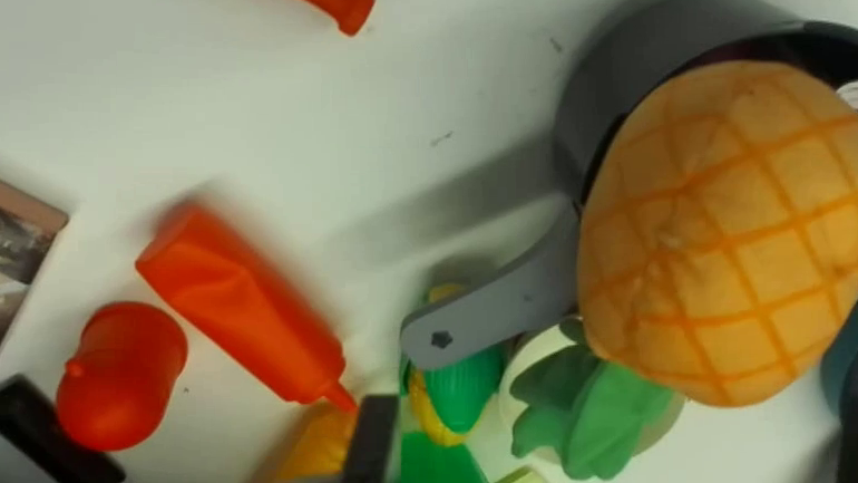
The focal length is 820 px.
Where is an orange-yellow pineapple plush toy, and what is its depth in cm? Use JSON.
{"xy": [734, 213], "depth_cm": 20.5}
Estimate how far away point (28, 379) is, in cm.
36.8
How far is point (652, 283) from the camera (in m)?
0.216
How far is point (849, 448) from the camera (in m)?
0.156
